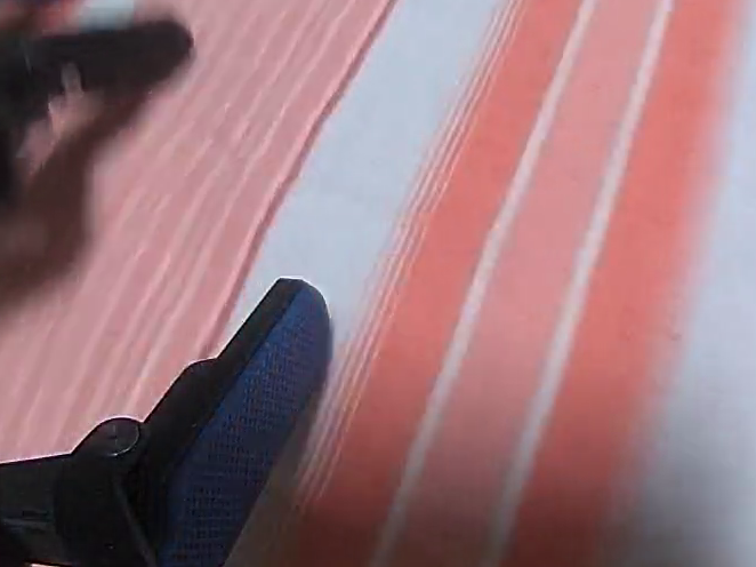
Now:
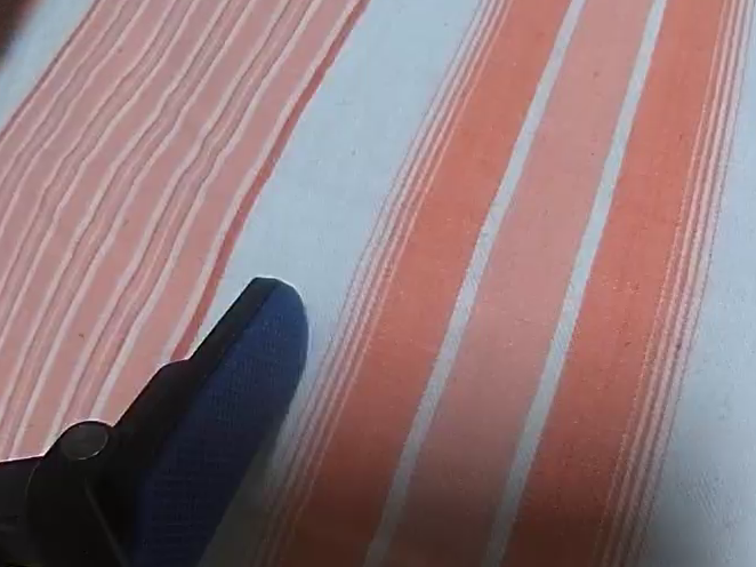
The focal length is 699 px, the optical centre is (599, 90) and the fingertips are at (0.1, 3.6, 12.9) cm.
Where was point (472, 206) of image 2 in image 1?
[483, 210]
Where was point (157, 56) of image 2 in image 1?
[187, 71]
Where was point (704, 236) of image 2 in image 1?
[700, 235]
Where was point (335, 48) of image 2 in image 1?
[356, 63]
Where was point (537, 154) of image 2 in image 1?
[544, 161]
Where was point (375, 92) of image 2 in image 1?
[391, 104]
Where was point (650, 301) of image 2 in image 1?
[648, 297]
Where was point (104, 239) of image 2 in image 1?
[137, 244]
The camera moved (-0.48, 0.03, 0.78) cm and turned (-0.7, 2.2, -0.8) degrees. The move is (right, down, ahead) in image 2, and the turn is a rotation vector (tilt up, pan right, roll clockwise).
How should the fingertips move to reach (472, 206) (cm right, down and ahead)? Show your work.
Same point in image 1: (483, 210)
Lens distortion: small
With the camera's turn undone = (483, 210) rotated by (0.7, -2.2, 0.8) degrees = (454, 200)
Parallax in x = 454 - 472 = -18 px
Pixels from centre = 454 - 599 = -145 px
Depth = (focal length * move right - pixels from centre * move ahead) / parallax = (699 * (-0.48) - (-145) * 0.78) / (-18) = (-335.52 - (-113.1)) / (-18) = -222.42 / (-18) = 12.4 cm
Right of the camera = (x - centre x) * depth / focal length = (472 - 599) * 12.4 / 699 = -2.3 cm
Down from the camera = (y - centre y) * depth / focal length = (206 - 90) * 12.4 / 699 = 2.1 cm
Offset = (right, down, depth) - fingertips = (-2.3, 2.1, 12.4) - (0.1, 3.6, 12.9) = (-2.4, -1.5, -0.5) cm
Between the fingers? maybe
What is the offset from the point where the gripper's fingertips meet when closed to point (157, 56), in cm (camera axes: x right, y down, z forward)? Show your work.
Same point in image 1: (187, 71)
Lens distortion: too large to triangulate
Estimated depth: about 14.4 cm
Right of the camera: about -10.7 cm
Down from the camera: about -0.8 cm
Offset = (right, down, depth) - fingertips = (-10.7, -0.8, 14.4) - (0.1, 3.6, 12.9) = (-10.8, -4.4, 1.5) cm
Between the fingers? no
